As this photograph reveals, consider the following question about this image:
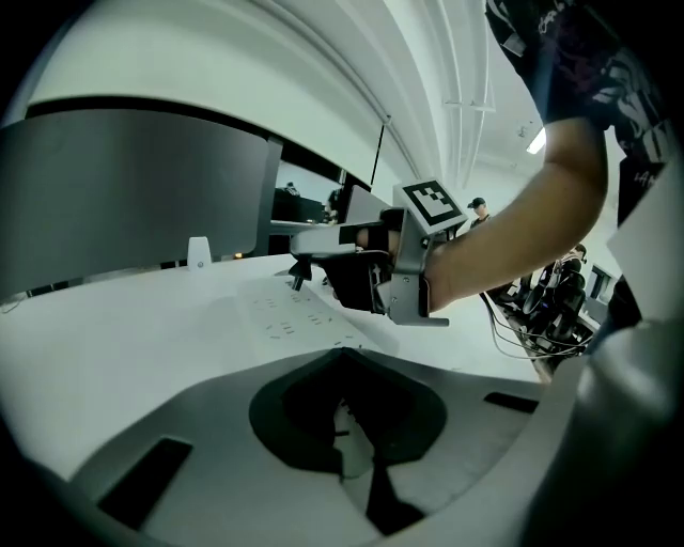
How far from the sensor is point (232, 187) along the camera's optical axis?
24.2 centimetres

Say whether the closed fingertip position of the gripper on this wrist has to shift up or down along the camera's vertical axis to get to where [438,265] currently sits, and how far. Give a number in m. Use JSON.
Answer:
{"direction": "up", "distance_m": 0.060}

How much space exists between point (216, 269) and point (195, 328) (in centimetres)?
15.9

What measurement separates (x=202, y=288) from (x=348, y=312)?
0.21 meters

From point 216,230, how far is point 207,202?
5.3cm

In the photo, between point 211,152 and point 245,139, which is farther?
point 245,139

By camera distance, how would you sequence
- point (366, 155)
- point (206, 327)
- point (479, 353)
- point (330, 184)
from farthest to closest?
point (366, 155)
point (330, 184)
point (479, 353)
point (206, 327)

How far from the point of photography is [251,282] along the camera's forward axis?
0.779 feet

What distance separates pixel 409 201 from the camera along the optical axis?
0.14 metres

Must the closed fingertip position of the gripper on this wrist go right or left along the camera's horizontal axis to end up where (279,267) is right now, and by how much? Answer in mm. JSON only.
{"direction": "left", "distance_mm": 137}

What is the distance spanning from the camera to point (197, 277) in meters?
0.21

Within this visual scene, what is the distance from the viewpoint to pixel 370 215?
707 millimetres

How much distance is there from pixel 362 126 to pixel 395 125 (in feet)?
1.65

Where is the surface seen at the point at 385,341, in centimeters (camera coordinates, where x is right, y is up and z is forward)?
(5.3, -8.3, 18.0)

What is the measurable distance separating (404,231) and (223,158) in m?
0.31

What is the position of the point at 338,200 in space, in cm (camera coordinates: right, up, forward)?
(-1.8, 45.3, 96.6)

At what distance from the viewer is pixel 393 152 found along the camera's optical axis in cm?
129.4

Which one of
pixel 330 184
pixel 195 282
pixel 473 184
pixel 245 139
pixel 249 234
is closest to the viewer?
pixel 195 282

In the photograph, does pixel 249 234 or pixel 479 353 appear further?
pixel 249 234

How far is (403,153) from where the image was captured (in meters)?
1.46

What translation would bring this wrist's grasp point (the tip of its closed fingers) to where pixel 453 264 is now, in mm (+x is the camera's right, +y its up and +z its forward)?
(104, 61, 31)

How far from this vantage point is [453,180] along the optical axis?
232.6 centimetres

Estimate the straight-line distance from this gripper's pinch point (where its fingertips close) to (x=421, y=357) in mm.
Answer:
107

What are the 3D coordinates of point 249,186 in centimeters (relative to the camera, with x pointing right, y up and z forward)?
(-17.8, 16.7, 26.8)

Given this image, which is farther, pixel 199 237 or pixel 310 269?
pixel 199 237

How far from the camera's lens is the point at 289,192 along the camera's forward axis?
692 mm

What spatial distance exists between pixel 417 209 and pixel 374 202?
616mm
